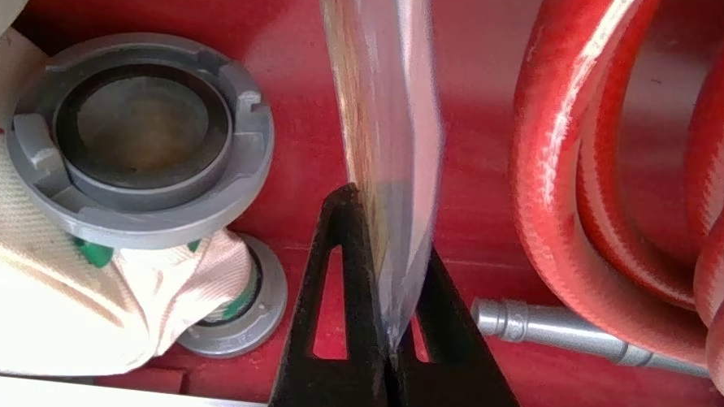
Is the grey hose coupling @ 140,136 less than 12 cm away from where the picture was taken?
No

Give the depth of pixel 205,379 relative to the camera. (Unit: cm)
Roughly 42.4 cm.

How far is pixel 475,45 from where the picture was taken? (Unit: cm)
25.9 cm or so.

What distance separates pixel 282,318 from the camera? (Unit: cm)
44.3 cm.

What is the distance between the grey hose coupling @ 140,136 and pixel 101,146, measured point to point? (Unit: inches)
I get 0.8 in.

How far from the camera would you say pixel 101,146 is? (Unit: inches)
Roughly 8.5 in.

